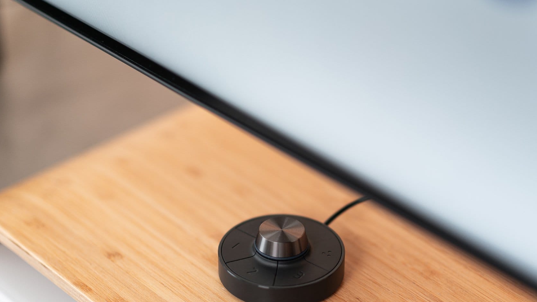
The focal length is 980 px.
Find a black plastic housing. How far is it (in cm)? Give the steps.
Position in the image: (282, 268)
Opposite edges: (219, 267), (344, 266)
Size in the image = √((344 − 219)² + (267 − 266)²) = 125 px
Real size ≈ 7.7 cm
Distance from the camera = focal length × real size / size in the image = 980 × 7.7 / 125 = 60.4 cm
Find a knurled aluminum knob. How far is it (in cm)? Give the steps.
Position in the image: (281, 238)
Opposite edges: (255, 238), (306, 237)
Size in the image = √((306 − 255)² + (238 − 237)²) = 51 px
Real size ≈ 3.2 cm
Distance from the camera = focal length × real size / size in the image = 980 × 3.2 / 51 = 61.5 cm
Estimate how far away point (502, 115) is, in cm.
52.8
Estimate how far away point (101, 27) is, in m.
0.62
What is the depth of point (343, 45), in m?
0.55
